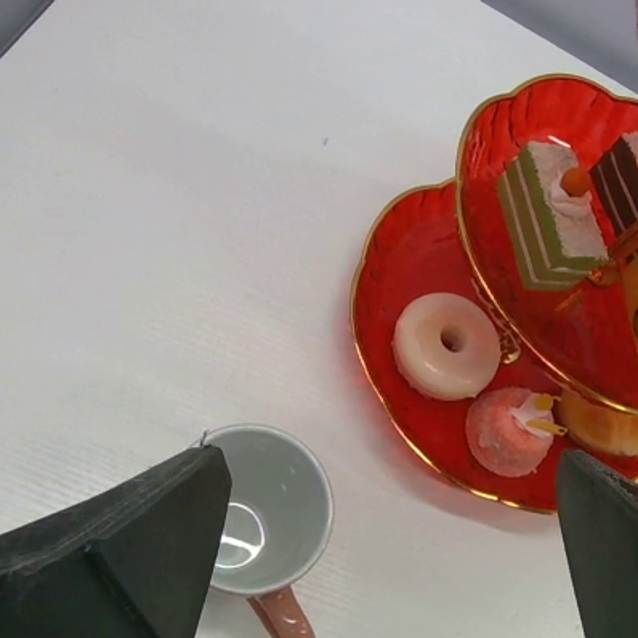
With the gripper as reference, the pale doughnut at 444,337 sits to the right.
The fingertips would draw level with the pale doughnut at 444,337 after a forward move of 19.2 centimeters.
